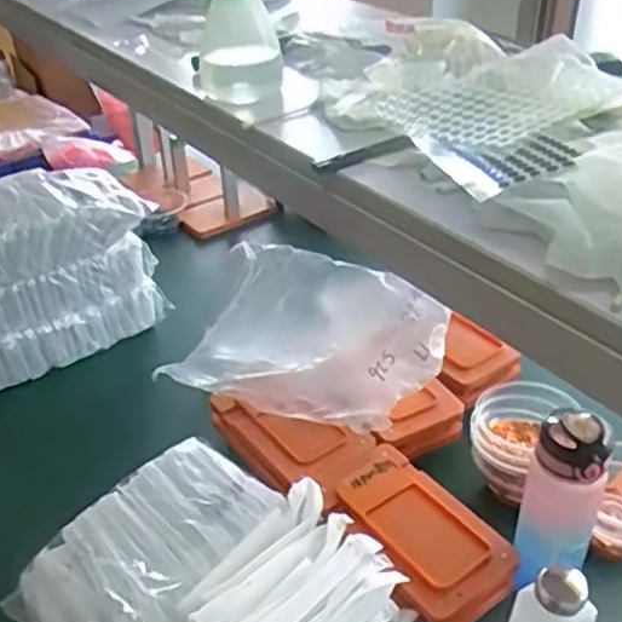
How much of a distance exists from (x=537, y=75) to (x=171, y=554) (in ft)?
1.757

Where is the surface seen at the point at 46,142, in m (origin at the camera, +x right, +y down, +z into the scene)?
(-0.802, -0.511, 2.284)

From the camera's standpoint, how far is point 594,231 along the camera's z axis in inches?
14.14

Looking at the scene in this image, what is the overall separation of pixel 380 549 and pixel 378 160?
0.387m

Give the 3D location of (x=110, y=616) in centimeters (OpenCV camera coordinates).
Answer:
(-18.4, 28.1, 67.6)

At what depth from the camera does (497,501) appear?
2.784 ft

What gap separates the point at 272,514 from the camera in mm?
731

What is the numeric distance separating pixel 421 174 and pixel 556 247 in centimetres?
12.5

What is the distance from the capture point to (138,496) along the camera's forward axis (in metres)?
0.779

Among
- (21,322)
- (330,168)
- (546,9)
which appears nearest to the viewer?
(330,168)

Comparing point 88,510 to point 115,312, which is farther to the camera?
point 115,312

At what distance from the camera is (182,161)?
1529mm

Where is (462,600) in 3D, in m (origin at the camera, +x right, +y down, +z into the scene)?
(0.139, 0.265, 0.678)

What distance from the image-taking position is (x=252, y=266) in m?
0.767

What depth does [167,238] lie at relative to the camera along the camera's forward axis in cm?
140.8

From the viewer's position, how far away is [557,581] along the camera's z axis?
0.620 metres

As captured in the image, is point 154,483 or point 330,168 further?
point 154,483

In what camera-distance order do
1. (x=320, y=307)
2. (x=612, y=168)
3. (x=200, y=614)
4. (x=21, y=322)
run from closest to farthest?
(x=612, y=168), (x=200, y=614), (x=320, y=307), (x=21, y=322)

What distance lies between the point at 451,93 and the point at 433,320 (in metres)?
0.290

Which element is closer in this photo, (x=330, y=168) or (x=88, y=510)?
(x=330, y=168)

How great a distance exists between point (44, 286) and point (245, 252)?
38.1 cm

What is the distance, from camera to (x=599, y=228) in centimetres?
35.8

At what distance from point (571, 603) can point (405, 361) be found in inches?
11.06
